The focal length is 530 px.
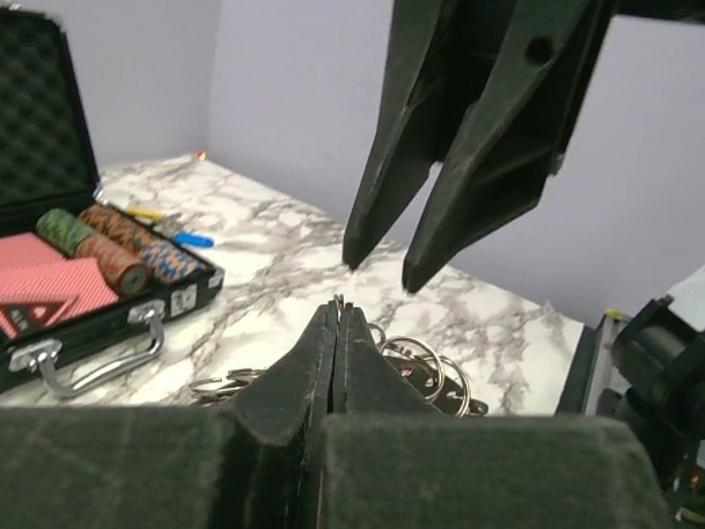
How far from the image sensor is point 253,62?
88.7 cm

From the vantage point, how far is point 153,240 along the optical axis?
1.814 feet

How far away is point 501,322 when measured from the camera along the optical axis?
65.8 cm

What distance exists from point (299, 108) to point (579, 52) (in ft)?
2.45

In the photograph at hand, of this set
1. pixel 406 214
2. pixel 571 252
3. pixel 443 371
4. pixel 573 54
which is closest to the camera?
pixel 573 54

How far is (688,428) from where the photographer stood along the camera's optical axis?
15.78 inches

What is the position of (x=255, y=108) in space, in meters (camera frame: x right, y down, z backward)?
(-0.168, -0.269, -0.914)

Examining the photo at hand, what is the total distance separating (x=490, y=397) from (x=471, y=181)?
15.84 inches

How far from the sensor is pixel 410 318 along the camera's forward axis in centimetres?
62.0

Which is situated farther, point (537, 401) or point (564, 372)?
point (564, 372)

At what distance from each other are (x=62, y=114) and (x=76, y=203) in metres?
0.10

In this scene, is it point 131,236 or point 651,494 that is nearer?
point 651,494

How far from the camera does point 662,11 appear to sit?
23.6 cm

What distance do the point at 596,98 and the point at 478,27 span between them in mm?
555

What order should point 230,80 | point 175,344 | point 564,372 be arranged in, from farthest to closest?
point 230,80 → point 564,372 → point 175,344

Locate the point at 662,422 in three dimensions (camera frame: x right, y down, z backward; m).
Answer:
(0.250, 0.128, -0.420)

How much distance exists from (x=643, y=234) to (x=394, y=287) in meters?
0.34

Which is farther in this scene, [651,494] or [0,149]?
[0,149]

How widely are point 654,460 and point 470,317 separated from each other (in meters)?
0.26

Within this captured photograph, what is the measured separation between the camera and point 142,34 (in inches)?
30.74

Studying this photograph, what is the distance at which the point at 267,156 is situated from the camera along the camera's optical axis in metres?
0.93

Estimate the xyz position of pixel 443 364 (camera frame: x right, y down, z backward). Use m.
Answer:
(0.094, 0.103, -0.549)

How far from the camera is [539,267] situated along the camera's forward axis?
0.76 metres
